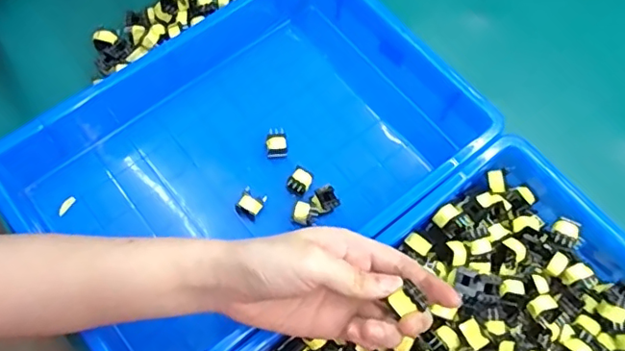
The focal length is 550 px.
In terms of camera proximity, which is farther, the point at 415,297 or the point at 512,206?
the point at 512,206

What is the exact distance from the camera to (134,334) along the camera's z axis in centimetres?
43.3

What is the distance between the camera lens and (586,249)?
18.81 inches

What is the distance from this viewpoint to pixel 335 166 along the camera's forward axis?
1.692 ft

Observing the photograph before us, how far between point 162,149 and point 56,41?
0.717 ft

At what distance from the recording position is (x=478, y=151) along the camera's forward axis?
0.465 metres

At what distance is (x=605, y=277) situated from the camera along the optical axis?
0.468 metres

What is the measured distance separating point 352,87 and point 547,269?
23.5cm

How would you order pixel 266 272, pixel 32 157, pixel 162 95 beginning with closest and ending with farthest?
pixel 266 272 < pixel 32 157 < pixel 162 95

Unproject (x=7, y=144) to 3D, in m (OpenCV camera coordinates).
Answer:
(-0.245, -0.025, 0.425)

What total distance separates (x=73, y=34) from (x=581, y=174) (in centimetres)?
55.0

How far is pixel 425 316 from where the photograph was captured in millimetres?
329

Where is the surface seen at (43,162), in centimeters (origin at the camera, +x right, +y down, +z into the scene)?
(-23.8, -1.2, 47.1)

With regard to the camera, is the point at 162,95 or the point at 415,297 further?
the point at 162,95

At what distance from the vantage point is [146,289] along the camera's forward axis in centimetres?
34.1

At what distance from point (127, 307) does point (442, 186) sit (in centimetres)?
25.5

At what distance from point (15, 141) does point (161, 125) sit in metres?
0.129

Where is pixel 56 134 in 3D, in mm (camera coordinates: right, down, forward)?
(-225, -36, 468)

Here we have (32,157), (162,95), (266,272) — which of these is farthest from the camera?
(162,95)

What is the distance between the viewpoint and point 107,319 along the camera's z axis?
0.351 meters

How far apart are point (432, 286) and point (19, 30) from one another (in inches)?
19.75

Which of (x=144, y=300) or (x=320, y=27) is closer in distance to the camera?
(x=144, y=300)

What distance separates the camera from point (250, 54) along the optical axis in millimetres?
545
